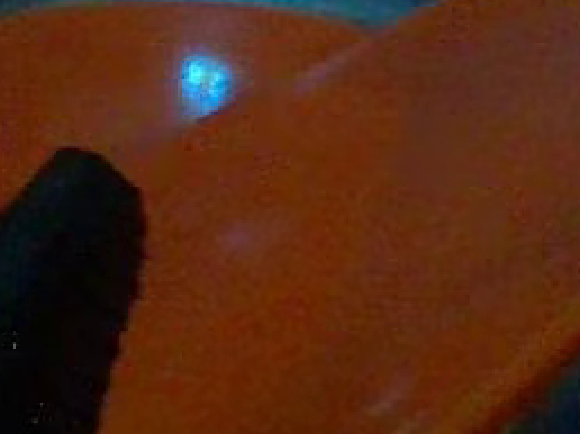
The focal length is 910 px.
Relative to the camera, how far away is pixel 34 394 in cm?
7.3

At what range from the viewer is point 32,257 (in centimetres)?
7.6

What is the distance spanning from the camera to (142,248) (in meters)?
0.10

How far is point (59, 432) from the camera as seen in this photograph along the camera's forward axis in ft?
0.26

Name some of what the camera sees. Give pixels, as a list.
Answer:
- plate [506,221]

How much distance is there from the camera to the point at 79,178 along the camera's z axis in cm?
9.0

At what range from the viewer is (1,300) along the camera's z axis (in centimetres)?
7.1

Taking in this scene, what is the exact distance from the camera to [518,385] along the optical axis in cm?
7.7

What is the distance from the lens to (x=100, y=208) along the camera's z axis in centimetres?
9.0
